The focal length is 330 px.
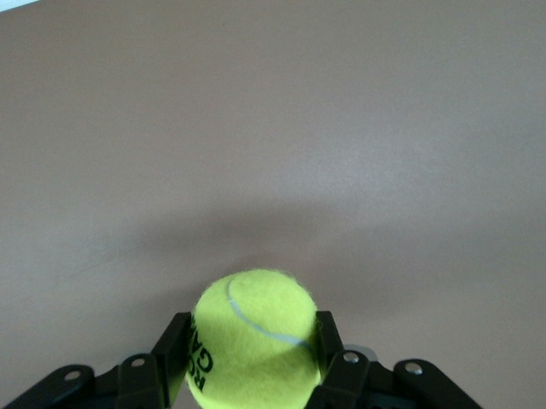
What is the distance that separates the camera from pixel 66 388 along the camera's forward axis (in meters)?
0.097

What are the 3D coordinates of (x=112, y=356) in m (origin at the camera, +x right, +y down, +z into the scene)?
(-0.129, 0.119, 0.259)

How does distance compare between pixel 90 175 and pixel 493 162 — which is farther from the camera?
pixel 90 175

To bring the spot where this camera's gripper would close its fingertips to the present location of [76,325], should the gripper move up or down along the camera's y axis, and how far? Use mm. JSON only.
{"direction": "down", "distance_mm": 36}

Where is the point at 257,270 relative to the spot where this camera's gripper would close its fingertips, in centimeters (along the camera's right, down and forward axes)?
(0.2, -2.7, 0.2)

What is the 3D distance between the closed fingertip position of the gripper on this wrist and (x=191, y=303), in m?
0.106

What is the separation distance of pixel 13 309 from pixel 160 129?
19.0 centimetres

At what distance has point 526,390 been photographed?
235mm

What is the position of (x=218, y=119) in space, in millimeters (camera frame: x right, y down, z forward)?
(-43, -66, 251)

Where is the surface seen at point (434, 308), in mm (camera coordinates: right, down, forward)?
(117, 75, 239)

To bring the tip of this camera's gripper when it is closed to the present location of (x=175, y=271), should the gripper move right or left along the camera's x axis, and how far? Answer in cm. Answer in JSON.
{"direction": "left", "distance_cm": 6.6}

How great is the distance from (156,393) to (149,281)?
0.586 feet

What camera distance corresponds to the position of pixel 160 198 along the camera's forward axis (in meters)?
0.255

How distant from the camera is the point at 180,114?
253 mm

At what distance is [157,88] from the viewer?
0.255 m

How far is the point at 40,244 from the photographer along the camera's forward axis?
0.263m

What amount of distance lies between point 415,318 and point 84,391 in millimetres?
215

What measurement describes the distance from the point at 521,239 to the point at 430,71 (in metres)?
0.138

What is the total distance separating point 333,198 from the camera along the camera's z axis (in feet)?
0.802

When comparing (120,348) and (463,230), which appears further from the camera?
(120,348)

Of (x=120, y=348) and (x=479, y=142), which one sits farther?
(x=120, y=348)

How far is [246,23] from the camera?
0.818 feet

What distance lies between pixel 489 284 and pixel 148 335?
0.258m

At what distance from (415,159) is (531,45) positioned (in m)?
0.114

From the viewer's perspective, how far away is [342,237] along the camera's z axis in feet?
0.801
